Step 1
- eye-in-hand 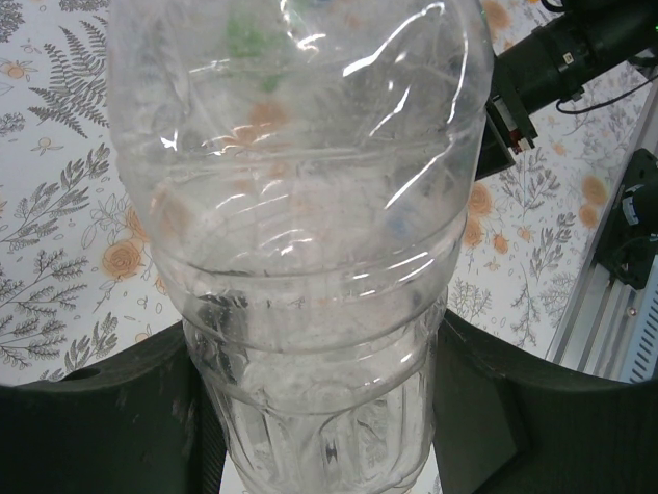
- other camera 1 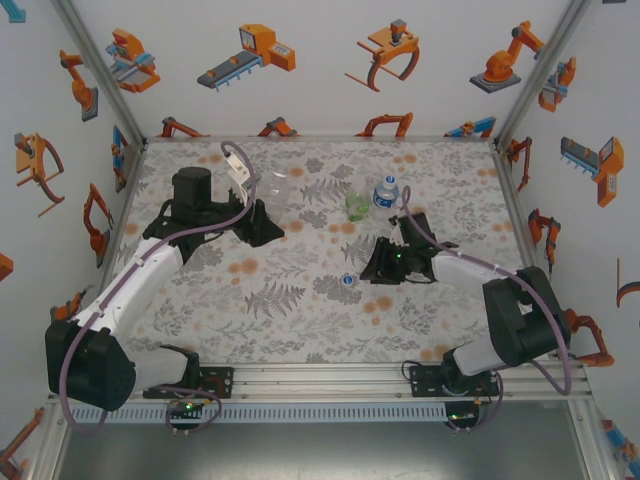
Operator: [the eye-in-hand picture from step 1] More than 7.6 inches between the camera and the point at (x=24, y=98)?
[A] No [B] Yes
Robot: [B]
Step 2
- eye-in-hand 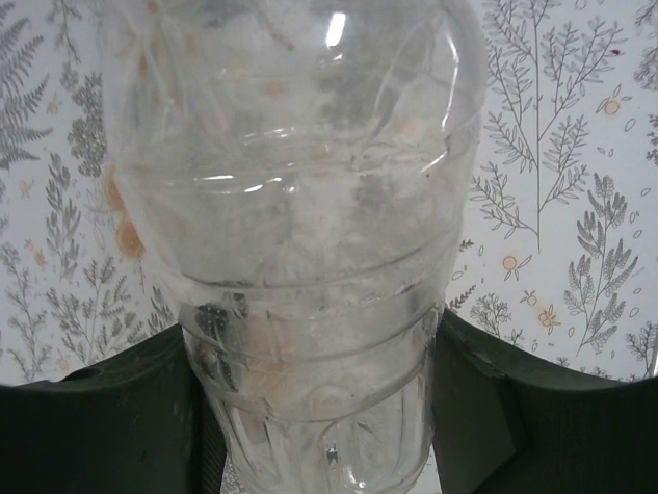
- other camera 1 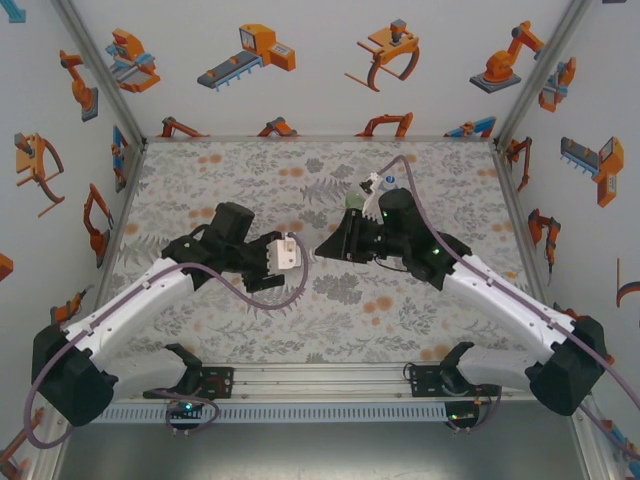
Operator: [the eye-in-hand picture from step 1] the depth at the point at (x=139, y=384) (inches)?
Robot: 3 inches
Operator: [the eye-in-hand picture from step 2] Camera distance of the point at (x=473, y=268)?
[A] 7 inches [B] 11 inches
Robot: [B]
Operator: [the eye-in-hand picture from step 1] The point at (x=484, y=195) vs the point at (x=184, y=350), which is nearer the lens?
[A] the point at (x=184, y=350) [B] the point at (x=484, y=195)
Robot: [A]
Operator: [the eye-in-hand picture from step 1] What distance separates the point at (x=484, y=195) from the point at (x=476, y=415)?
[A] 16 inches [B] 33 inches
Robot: [A]
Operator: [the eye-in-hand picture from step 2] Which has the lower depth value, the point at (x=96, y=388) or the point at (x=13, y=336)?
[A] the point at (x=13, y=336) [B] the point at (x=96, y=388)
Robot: [B]
